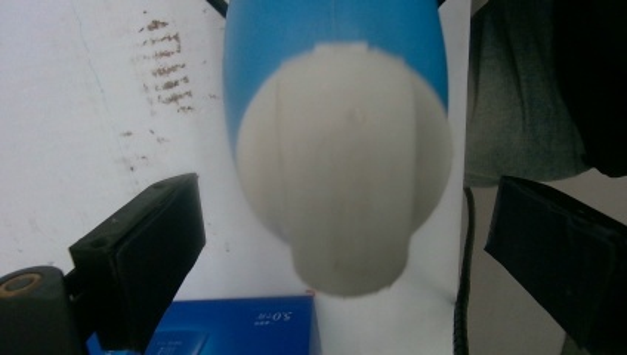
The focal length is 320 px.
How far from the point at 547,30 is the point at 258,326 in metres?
0.40

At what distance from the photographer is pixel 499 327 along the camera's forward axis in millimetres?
1126

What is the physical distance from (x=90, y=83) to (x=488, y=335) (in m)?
1.35

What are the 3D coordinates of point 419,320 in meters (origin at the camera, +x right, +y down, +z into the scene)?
(0.109, 0.147, 0.330)

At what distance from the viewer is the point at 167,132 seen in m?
0.28

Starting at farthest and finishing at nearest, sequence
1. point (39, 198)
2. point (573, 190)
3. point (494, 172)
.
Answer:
1. point (573, 190)
2. point (494, 172)
3. point (39, 198)

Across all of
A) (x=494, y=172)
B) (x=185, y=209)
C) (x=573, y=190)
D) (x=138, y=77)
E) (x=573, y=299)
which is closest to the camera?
(x=573, y=299)

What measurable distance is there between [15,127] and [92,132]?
70 millimetres

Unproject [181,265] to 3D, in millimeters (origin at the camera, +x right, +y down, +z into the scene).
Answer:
(-42, 28, 102)

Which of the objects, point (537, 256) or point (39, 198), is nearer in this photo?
point (537, 256)

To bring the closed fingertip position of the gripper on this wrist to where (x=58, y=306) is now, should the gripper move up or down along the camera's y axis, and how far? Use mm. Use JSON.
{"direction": "down", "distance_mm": 18}

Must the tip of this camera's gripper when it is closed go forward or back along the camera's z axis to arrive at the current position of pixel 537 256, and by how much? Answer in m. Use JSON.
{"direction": "back", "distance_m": 0.022}

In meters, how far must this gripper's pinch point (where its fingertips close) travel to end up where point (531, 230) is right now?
0.06

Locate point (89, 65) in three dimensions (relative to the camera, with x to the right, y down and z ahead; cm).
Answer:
(-18.5, -9.2, 26.2)

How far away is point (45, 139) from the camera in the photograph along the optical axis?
0.934 feet

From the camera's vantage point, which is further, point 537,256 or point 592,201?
point 592,201

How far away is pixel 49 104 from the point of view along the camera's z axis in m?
0.27

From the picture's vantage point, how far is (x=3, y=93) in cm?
27.3

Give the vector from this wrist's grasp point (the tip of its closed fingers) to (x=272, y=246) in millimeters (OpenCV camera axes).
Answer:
(-49, 58, 195)

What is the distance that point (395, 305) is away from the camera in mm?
325

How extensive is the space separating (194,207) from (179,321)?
0.821ft

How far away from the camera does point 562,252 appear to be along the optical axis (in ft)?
0.27

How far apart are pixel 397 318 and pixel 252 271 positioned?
15.7cm

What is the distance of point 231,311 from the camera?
31.2 cm

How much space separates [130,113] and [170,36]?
2.94 inches

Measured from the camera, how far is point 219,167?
0.29 meters

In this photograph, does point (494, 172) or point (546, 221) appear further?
point (494, 172)
